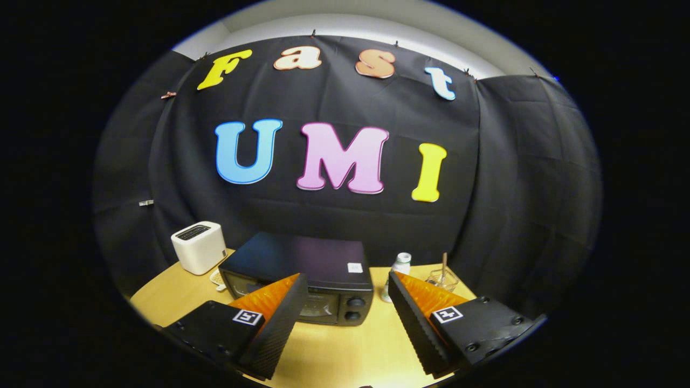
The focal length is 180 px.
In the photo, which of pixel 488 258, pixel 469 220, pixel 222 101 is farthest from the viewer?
pixel 469 220

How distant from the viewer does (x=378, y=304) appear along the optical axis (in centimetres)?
42.4

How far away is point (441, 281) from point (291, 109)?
3.192 ft

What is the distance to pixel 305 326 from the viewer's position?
31.4 cm

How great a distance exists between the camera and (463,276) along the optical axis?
85.3cm

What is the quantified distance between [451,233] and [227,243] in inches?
49.24

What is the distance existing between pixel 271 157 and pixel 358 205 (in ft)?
1.494

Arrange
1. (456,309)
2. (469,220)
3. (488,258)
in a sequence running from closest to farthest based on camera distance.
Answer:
(456,309) → (488,258) → (469,220)

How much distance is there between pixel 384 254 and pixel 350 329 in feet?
1.880

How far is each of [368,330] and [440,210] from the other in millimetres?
775

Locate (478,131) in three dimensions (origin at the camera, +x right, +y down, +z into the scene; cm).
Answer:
(83.9, -51.9, 83.7)

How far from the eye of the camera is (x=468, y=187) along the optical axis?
2.910 feet

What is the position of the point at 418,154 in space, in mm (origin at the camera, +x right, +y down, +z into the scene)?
(336, -263, 794)

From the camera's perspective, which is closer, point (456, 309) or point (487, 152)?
point (456, 309)

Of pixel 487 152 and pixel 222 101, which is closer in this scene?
pixel 222 101

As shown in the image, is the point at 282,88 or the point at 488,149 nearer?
the point at 282,88

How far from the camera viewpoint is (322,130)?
2.300 ft

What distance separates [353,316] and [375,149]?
0.721 meters

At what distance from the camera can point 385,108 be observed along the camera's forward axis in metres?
0.726

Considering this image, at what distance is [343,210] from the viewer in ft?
2.578

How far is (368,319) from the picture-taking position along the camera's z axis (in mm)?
360

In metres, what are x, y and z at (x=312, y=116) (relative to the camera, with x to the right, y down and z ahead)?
(-0.163, -0.426, 0.682)

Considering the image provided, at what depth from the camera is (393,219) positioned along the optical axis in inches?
32.83
